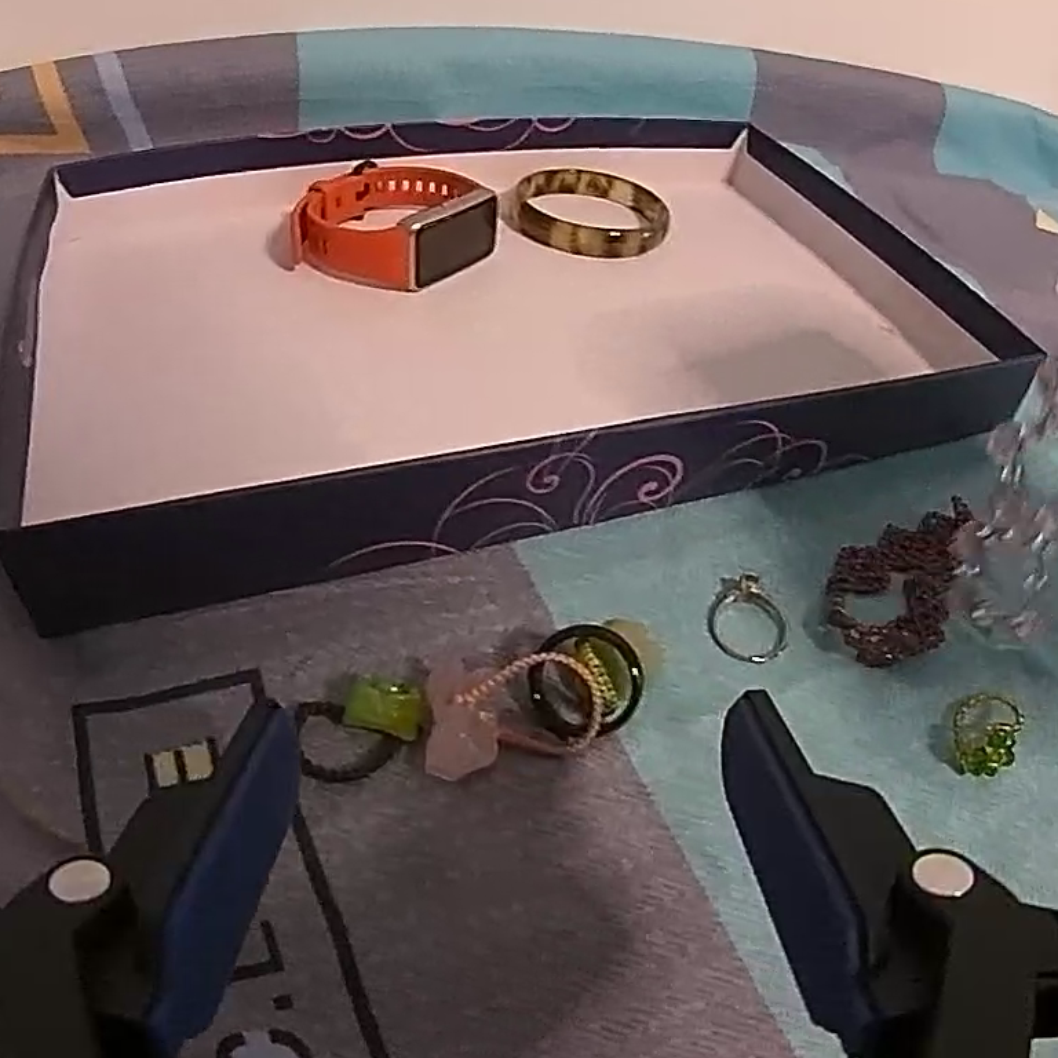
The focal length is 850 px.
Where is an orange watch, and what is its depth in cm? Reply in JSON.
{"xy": [391, 239], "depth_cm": 25.0}
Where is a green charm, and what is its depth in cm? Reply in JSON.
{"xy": [387, 708], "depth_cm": 15.1}
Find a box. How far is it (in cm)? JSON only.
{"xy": [500, 488], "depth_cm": 17.8}
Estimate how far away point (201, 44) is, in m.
0.33
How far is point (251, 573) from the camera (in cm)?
16.8
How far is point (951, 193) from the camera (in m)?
0.41
